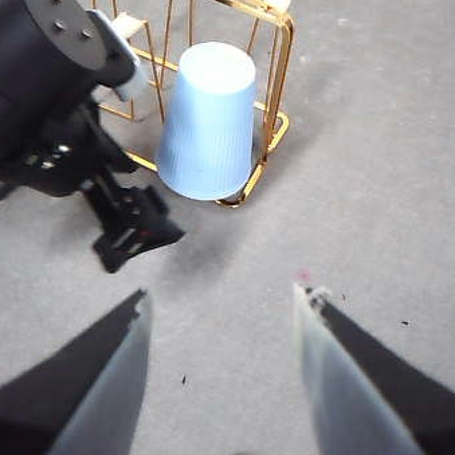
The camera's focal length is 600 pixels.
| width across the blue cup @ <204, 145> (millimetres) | 66 |
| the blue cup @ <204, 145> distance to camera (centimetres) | 45.4 |
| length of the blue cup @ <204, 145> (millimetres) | 125 |
